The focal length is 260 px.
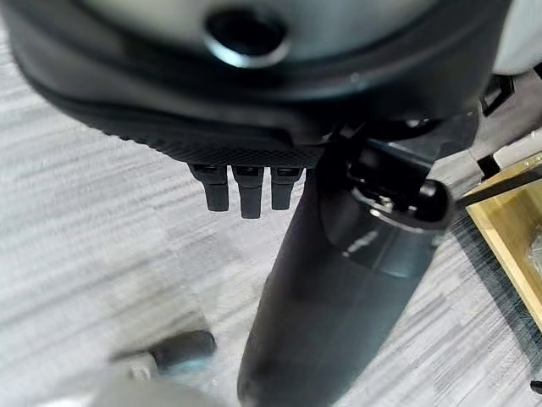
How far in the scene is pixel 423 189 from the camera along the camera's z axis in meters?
0.06

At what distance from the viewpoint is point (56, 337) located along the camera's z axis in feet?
1.52

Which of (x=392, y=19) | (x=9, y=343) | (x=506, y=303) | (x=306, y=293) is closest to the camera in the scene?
(x=392, y=19)

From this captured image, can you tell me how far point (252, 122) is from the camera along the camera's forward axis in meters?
0.06

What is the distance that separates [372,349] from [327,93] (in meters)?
0.07

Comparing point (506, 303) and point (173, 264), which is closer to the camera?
point (173, 264)

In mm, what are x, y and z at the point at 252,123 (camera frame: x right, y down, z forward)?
(-6, -19, 55)

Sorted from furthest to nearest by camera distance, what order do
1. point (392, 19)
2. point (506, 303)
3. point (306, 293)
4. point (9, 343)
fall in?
1. point (506, 303)
2. point (9, 343)
3. point (306, 293)
4. point (392, 19)

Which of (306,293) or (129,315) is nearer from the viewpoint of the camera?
(306,293)

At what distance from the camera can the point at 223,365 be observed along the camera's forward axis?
0.51 metres

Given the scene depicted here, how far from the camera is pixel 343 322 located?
67 millimetres

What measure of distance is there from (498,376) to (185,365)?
2.760 feet

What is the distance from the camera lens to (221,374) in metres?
0.51

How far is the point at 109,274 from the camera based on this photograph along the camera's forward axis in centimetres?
50.1

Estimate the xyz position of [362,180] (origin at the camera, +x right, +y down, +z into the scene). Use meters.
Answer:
(0.019, -0.008, 0.062)

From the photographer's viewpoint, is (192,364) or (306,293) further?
(192,364)

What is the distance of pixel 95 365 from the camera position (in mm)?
467

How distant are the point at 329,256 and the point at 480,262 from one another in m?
0.92

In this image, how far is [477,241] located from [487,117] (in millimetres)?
429

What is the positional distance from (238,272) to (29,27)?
21.36 inches

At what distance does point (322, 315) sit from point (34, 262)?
63.3 cm

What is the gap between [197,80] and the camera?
48 mm

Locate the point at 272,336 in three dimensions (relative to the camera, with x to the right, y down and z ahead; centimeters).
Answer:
(-0.3, 4.0, 8.3)
